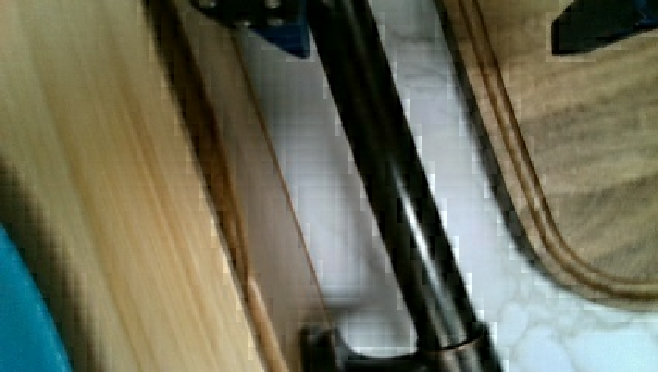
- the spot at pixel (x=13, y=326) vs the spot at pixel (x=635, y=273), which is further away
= spot at pixel (x=635, y=273)
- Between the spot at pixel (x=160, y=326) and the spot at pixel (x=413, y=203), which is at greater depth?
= spot at pixel (x=413, y=203)
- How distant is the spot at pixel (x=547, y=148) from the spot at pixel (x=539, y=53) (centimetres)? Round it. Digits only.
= 4
